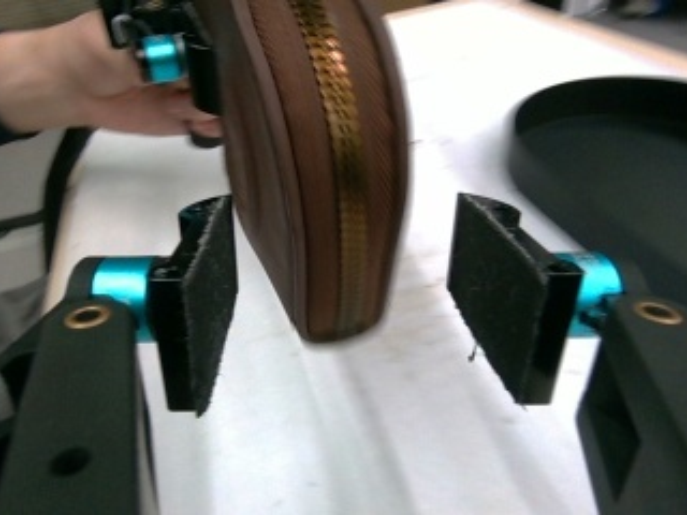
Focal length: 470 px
Give me the depth of the point at 290,138. In cm, please. Digits only. 10.0
Answer this for the image: the point at 634,194 closer to the camera than the point at 424,146? Yes
What's the distance from my viewpoint to the point at 406,310, in cm? Digits only. 23.5
